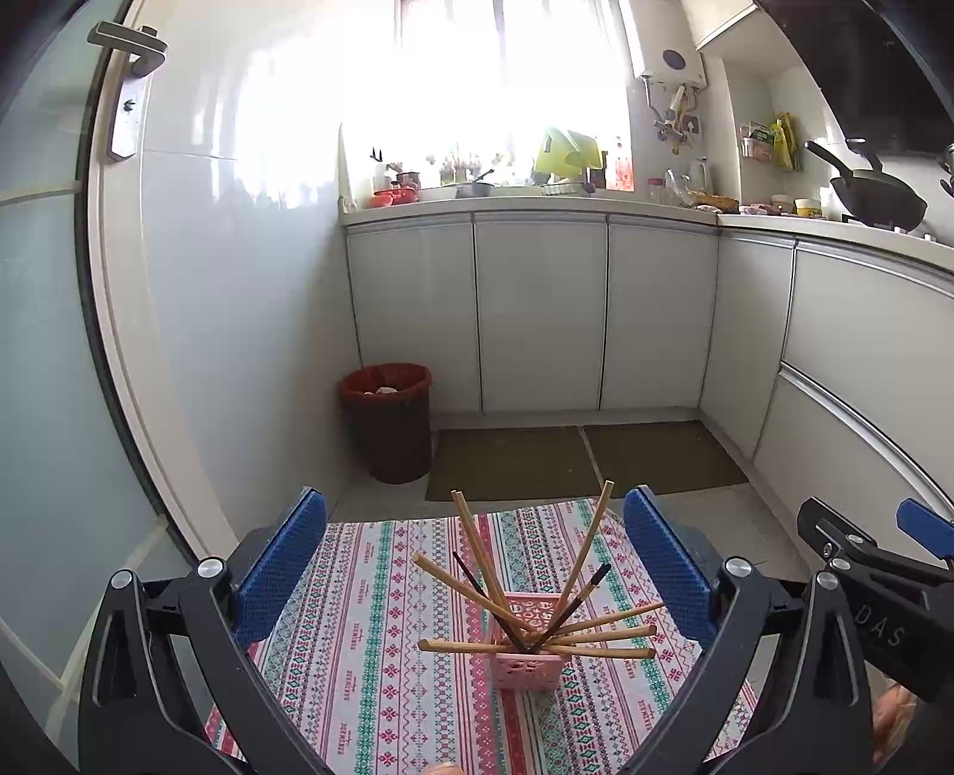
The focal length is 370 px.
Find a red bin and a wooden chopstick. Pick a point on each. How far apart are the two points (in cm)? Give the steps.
Red bin: pixel (389, 423), depth ~ 99.0 cm
Wooden chopstick: pixel (588, 542), depth ~ 31.2 cm
Offset in the image plane ~ 34.9 cm
Depth offset = 99.0 - 31.2 = 67.8 cm
Total distance = sqrt(offset in the image plane**2 + depth offset**2) = sqrt(34.9**2 + 67.8**2) = 76.3 cm
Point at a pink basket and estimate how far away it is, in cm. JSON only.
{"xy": [511, 671], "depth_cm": 27.8}
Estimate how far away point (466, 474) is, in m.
1.11
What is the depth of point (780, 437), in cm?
73.5
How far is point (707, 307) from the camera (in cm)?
106.7
